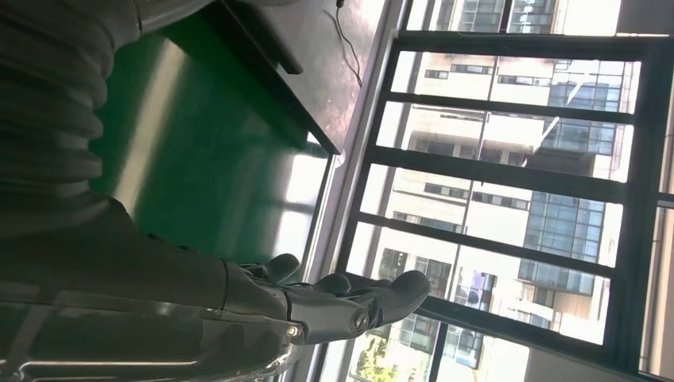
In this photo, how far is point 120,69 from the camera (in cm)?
35.3

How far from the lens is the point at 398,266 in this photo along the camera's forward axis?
8.291ft
